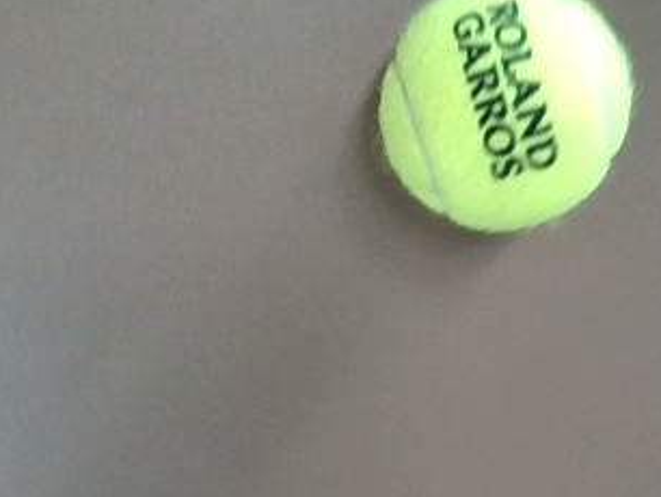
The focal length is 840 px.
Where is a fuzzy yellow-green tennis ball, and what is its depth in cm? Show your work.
Pixel: (504, 106)
Endpoints: (395, 47), (612, 155)
Span in the image = √((612 − 395)² + (155 − 47)²) = 242 px
Physical span ≈ 6.4 cm
Depth = focal length × physical span ÷ span in the image = 840 × 6.4 ÷ 242 = 22.2 cm
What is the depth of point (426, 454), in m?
0.299
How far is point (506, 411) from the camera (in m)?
0.298
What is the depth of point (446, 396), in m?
0.293
